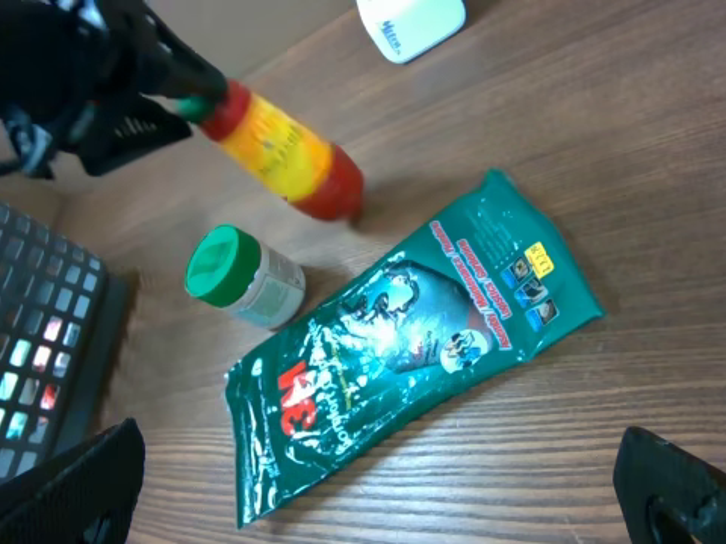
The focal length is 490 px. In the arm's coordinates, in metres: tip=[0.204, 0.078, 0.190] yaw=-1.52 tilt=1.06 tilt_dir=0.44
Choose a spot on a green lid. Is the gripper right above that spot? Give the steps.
Green lid: pixel (224, 262)
Going straight down, the gripper lands at: (605, 509)
Error right in the picture ≈ -0.227 m
Error up in the picture ≈ 0.174 m
Picture right, in the arm's axes = (cos(yaw), sin(yaw)) = (cos(-1.52), sin(-1.52)) = (0.051, -0.999)
Picture up, in the arm's axes = (-sin(yaw), cos(yaw)) = (0.999, 0.051)
Move = error right · picture right + error up · picture up = -0.227 · (0.051, -0.999) + 0.174 · (0.999, 0.051) = (0.162, 0.236) m
Target = tip + move = (0.204, 0.078) + (0.162, 0.236) = (0.366, 0.314) m
Distance to move = √(0.162² + 0.236²) = 0.286 m
Lined up (within 0.02 m)? 0.286 ≥ 0.02, so no
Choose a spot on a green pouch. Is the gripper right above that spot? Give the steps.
Green pouch: pixel (472, 296)
Going straight down, the gripper lands at: (605, 509)
Error right in the picture ≈ -0.054 m
Error up in the picture ≈ 0.126 m
Picture right, in the arm's axes = (cos(yaw), sin(yaw)) = (cos(-1.52), sin(-1.52)) = (0.051, -0.999)
Picture up, in the arm's axes = (-sin(yaw), cos(yaw)) = (0.999, 0.051)
Move = error right · picture right + error up · picture up = -0.054 · (0.051, -0.999) + 0.126 · (0.999, 0.051) = (0.123, 0.060) m
Target = tip + move = (0.204, 0.078) + (0.123, 0.060) = (0.327, 0.138) m
Distance to move = √(0.123² + 0.060²) = 0.137 m
Lined up (within 0.02 m)? 0.137 ≥ 0.02, so no
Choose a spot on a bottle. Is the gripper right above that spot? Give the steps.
Bottle: pixel (304, 168)
Going straight down, the gripper lands at: (605, 509)
Error right in the picture ≈ -0.150 m
Error up in the picture ≈ 0.229 m
Picture right, in the arm's axes = (cos(yaw), sin(yaw)) = (cos(-1.52), sin(-1.52)) = (0.051, -0.999)
Picture up, in the arm's axes = (-sin(yaw), cos(yaw)) = (0.999, 0.051)
Move = error right · picture right + error up · picture up = -0.150 · (0.051, -0.999) + 0.229 · (0.999, 0.051) = (0.221, 0.162) m
Target = tip + move = (0.204, 0.078) + (0.221, 0.162) = (0.425, 0.240) m
Distance to move = √(0.221² + 0.162²) = 0.274 m
Lined up (within 0.02 m)? 0.274 ≥ 0.02, so no
